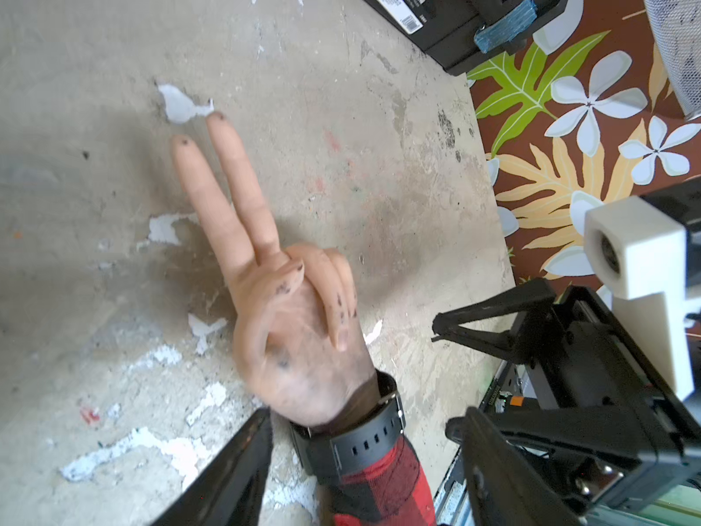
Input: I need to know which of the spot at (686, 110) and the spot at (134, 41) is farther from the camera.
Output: the spot at (686, 110)
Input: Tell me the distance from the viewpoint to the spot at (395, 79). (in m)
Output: about 0.367 meters
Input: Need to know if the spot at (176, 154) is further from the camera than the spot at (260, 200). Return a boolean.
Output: false
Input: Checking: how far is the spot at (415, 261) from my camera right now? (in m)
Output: about 0.344 meters
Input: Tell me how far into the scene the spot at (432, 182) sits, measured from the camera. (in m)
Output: about 0.399 meters
